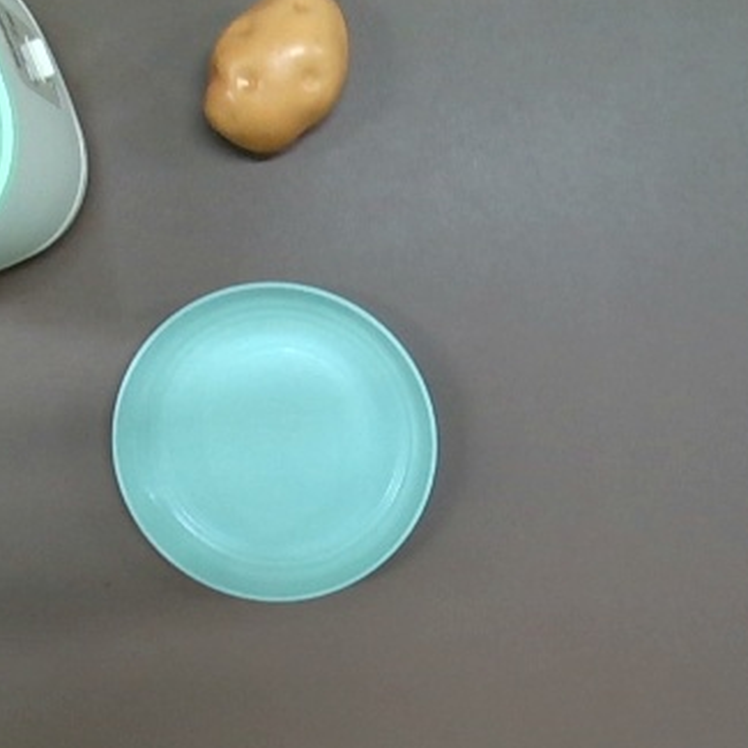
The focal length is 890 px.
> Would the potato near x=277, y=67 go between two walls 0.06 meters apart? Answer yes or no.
No.
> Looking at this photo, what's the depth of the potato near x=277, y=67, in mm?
About 461 millimeters.
